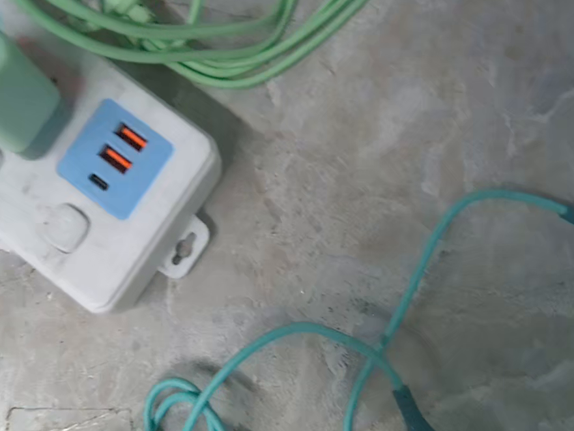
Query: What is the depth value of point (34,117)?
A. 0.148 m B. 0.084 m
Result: A
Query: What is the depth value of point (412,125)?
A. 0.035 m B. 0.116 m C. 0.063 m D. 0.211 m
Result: D
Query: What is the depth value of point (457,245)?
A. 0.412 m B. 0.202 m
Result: B
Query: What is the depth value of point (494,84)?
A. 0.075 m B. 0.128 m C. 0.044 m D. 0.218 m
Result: D
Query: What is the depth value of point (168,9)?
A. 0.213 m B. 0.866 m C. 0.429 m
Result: A
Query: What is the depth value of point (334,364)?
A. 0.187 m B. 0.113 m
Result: A
